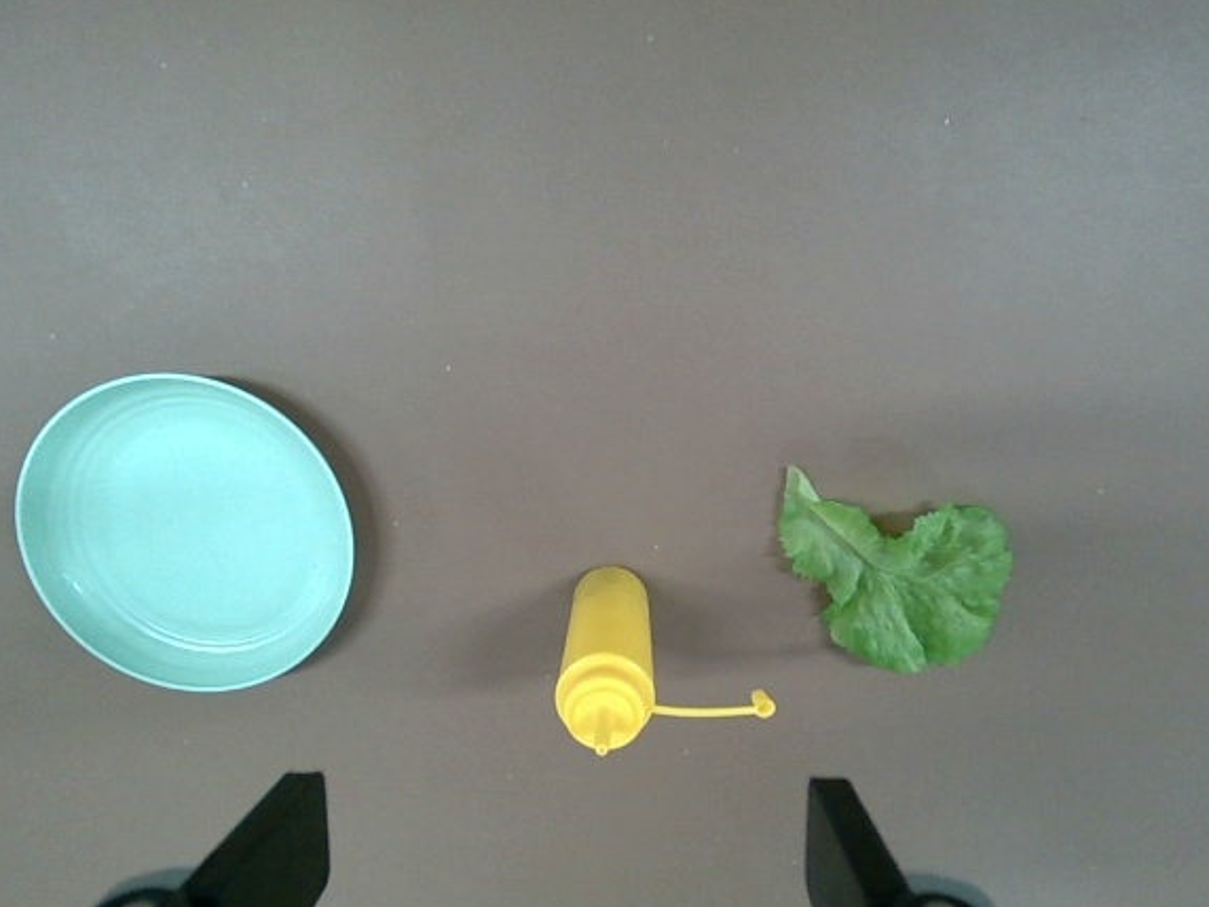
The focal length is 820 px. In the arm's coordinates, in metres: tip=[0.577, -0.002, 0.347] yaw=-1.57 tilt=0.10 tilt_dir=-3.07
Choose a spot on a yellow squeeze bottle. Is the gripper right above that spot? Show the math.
Yellow squeeze bottle: pixel (607, 679)
Where the gripper would land: (600, 473)
Offset right in the image: about 0.004 m
Offset up in the image: about -0.071 m
Image right, in the arm's axes = (cos(yaw), sin(yaw)) = (cos(-1.57), sin(-1.57)) = (0.001, -1.000)
Image up, in the arm's axes = (-sin(yaw), cos(yaw)) = (1.000, 0.001)
Move = offset right * image right + offset up * image up = 0.004 * (0.001, -1.000) + (-0.071) * (1.000, 0.001) = (-0.071, -0.004) m
Goal = tip + move = (0.577, -0.002) + (-0.071, -0.004) = (0.506, -0.006) m
Distance to move = sqrt((-0.071)^2 + (-0.004)^2) = 0.071 m
Lined up (within 0.02 m)? 0.071 >= 0.02, so no
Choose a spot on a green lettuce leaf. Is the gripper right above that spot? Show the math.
Green lettuce leaf: pixel (912, 595)
Where the gripper would land: (600, 473)
Offset right in the image: about 0.195 m
Offset up in the image: about -0.079 m
Image right, in the arm's axes = (cos(yaw), sin(yaw)) = (cos(-1.57), sin(-1.57)) = (0.001, -1.000)
Image up, in the arm's axes = (-sin(yaw), cos(yaw)) = (1.000, 0.001)
Move = offset right * image right + offset up * image up = 0.195 * (0.001, -1.000) + (-0.079) * (1.000, 0.001) = (-0.079, -0.195) m
Goal = tip + move = (0.577, -0.002) + (-0.079, -0.195) = (0.498, -0.197) m
Distance to move = sqrt((-0.079)^2 + (-0.195)^2) = 0.210 m
Lined up (within 0.02 m)? 0.210 >= 0.02, so no
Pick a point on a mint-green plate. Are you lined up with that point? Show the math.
Mint-green plate: pixel (189, 546)
Where the gripper would land: (600, 473)
Offset right in the image: about -0.257 m
Offset up in the image: about -0.042 m
Image right, in the arm's axes = (cos(yaw), sin(yaw)) = (cos(-1.57), sin(-1.57)) = (0.001, -1.000)
Image up, in the arm's axes = (-sin(yaw), cos(yaw)) = (1.000, 0.001)
Move = offset right * image right + offset up * image up = -0.257 * (0.001, -1.000) + (-0.042) * (1.000, 0.001) = (-0.042, 0.257) m
Goal = tip + move = (0.577, -0.002) + (-0.042, 0.257) = (0.535, 0.255) m
Distance to move = sqrt((-0.042)^2 + 0.257^2) = 0.260 m
Lined up (within 0.02 m)? 0.260 >= 0.02, so no
